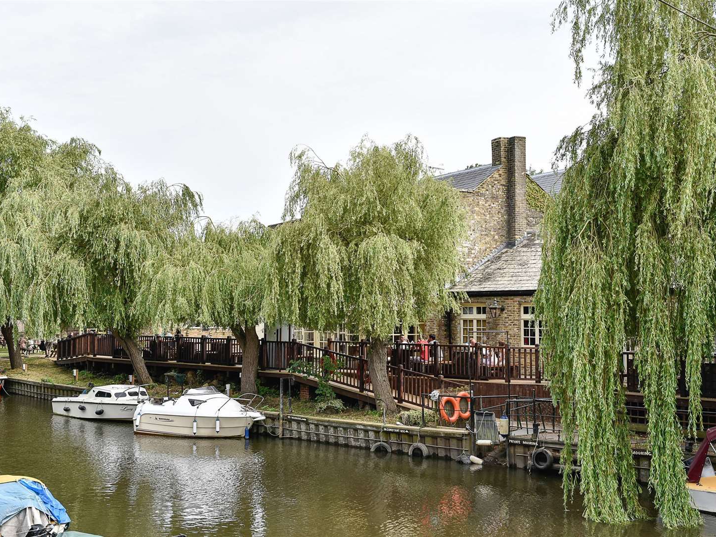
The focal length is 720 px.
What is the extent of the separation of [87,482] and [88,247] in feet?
37.3

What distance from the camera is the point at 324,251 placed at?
59.4 ft

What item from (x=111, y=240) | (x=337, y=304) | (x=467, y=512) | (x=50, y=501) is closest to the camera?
(x=50, y=501)

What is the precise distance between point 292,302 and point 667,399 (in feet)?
33.3

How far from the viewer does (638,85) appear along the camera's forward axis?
1130cm

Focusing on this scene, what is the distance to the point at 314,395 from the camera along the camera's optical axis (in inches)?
906

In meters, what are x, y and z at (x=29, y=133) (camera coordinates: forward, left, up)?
(30.81, 14.15, 5.81)

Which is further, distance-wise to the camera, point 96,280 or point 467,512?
point 96,280

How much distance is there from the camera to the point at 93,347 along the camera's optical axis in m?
32.2

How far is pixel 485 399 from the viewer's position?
19.6m

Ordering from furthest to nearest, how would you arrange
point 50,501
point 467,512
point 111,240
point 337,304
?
1. point 111,240
2. point 337,304
3. point 467,512
4. point 50,501

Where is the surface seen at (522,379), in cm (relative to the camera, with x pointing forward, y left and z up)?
(1954, -442, -299)

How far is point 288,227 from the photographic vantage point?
61.6ft

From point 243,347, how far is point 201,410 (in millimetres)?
3479

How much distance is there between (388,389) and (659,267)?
1000 cm

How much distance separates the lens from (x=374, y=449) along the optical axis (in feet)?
60.3

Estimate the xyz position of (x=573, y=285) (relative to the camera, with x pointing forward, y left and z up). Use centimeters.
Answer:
(1169, -346, -28)

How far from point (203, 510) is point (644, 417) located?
33.3 ft

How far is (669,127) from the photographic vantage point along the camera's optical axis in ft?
36.1

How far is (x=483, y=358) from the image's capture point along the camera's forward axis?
2009 cm

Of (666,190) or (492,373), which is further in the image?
(492,373)

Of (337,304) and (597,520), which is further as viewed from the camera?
(337,304)

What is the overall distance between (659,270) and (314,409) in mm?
12671
